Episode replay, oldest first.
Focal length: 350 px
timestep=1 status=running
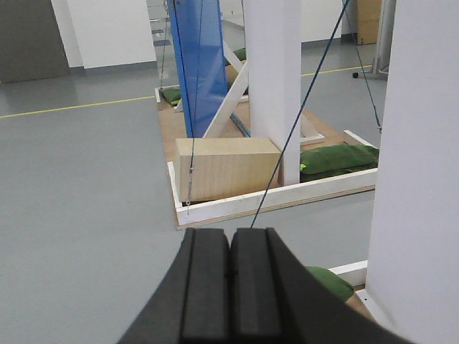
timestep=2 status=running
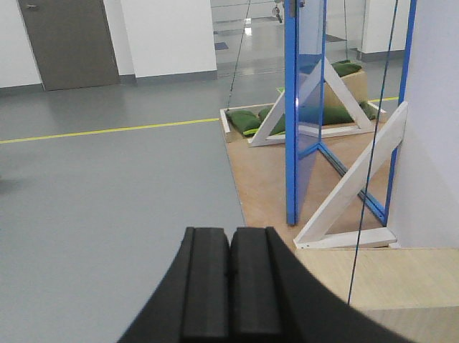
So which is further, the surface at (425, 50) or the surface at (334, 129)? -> The surface at (334, 129)
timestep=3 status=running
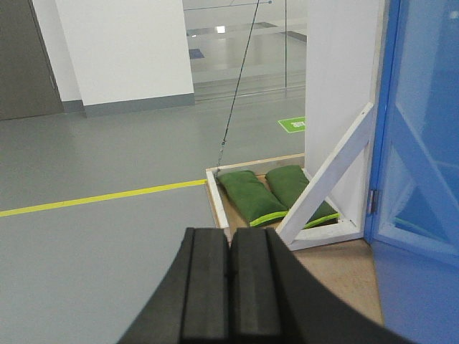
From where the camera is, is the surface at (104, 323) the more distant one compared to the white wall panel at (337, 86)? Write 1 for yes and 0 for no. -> 0
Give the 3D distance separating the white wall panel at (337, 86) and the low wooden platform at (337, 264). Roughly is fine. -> Around 0.7 meters
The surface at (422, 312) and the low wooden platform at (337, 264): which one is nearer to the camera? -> The surface at (422, 312)
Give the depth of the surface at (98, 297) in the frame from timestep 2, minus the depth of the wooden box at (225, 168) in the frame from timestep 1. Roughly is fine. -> -0.3 meters
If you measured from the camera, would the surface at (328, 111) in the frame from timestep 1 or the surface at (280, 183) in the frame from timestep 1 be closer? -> The surface at (280, 183) in the frame from timestep 1
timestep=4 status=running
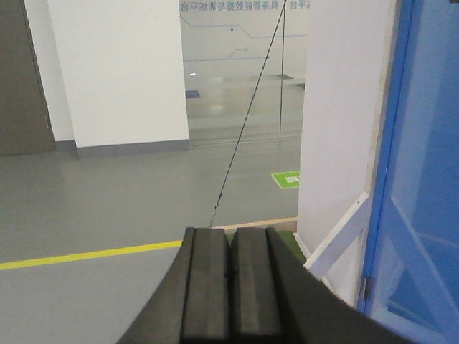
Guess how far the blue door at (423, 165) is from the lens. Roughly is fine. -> Around 0.9 meters
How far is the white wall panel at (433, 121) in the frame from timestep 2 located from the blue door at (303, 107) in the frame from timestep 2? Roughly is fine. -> Around 0.5 meters
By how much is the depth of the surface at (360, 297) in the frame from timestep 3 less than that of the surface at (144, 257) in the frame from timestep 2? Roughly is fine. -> 0.4 meters
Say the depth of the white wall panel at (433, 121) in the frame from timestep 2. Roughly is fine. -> Around 1.1 meters
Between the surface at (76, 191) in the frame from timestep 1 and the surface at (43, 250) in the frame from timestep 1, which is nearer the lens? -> The surface at (43, 250) in the frame from timestep 1
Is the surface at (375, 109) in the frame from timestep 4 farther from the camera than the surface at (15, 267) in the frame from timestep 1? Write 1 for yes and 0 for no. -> 0
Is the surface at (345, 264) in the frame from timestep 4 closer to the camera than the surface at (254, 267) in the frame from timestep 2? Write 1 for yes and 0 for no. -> 0
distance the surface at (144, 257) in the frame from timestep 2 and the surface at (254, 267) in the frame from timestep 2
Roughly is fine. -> Around 1.5 meters
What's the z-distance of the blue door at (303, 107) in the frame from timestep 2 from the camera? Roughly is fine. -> Around 1.5 meters
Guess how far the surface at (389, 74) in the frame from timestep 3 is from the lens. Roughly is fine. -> Around 1.1 meters
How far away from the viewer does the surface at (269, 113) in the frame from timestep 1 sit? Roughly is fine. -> Around 1.8 meters
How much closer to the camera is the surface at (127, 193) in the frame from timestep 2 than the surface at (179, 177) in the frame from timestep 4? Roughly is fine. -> 0.7 meters
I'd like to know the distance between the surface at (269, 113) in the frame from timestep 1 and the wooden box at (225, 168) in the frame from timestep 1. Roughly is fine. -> Around 0.4 meters
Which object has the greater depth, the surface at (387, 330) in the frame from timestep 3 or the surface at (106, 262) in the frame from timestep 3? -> The surface at (106, 262) in the frame from timestep 3
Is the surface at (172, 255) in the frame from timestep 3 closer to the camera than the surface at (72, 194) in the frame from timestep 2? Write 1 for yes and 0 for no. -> 1
